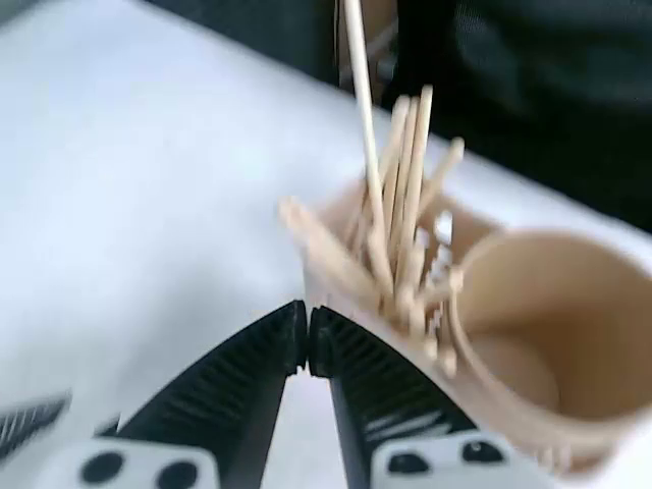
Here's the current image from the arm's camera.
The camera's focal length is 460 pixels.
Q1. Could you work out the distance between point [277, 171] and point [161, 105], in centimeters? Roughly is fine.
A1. ~15 centimeters.

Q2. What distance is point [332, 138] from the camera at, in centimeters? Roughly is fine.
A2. ~46 centimeters.

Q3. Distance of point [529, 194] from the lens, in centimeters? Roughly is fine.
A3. ~43 centimeters.

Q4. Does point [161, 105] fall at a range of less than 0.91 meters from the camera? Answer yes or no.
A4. Yes.

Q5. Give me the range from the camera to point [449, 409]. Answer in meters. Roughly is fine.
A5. ~0.09 meters.

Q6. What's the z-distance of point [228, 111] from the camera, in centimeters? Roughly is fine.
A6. ~48 centimeters.

